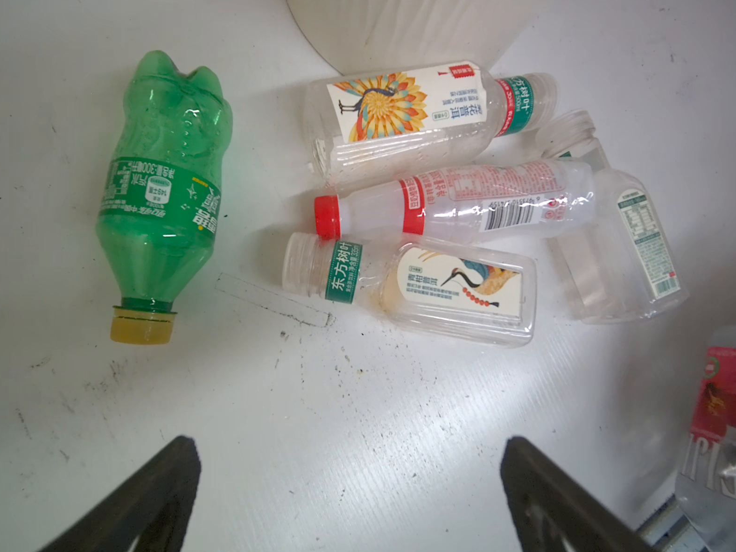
The distance from the camera to the green bottle at [166, 192] comes out to 165 mm.
The camera is separated from the spot at pixel [496, 221] by 219 mm.
For the spot at pixel [397, 498] versus the spot at pixel [592, 52], the deeper object is the spot at pixel [592, 52].
The depth of the spot at pixel [294, 185] is 242 mm.
The z-distance from the camera to the spot at pixel [69, 236] is 199 mm.
The spot at pixel [529, 404] lies at roughly 264 mm from the camera.
The depth of the spot at pixel [265, 259] is 229 mm.
